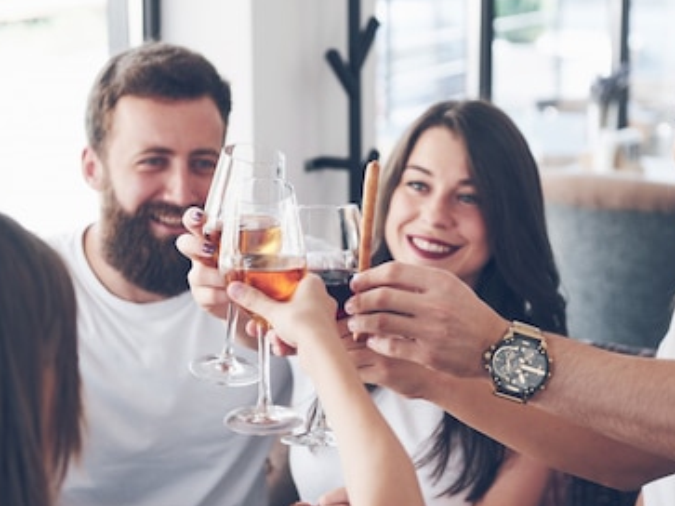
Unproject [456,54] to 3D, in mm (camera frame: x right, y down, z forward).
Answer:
(422, -702, 5179)

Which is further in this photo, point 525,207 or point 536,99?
point 536,99

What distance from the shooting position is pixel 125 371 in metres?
2.32

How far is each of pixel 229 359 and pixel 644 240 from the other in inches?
80.4

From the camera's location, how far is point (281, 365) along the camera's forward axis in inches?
93.6

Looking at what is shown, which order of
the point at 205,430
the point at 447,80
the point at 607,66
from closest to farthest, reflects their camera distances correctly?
the point at 205,430 → the point at 447,80 → the point at 607,66

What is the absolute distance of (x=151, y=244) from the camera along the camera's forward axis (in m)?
2.34

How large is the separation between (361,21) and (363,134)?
0.28m

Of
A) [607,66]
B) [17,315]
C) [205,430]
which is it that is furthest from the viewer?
[607,66]

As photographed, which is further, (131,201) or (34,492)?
(131,201)

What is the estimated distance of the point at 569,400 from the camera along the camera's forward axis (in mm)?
1706

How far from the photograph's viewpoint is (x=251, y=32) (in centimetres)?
327

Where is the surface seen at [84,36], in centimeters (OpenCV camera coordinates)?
(-57, -49, 337)

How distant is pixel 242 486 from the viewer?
234 cm

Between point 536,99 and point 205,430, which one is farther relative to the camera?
point 536,99

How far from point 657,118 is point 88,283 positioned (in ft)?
13.2

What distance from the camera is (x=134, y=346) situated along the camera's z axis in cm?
233

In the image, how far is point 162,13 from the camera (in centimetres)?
338

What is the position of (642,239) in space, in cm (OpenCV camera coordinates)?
(81, -4, 383)

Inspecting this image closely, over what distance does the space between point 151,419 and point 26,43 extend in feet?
4.21

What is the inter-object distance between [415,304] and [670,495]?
1.91ft

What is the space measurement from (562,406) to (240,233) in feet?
1.41

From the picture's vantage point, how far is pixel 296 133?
11.4 ft
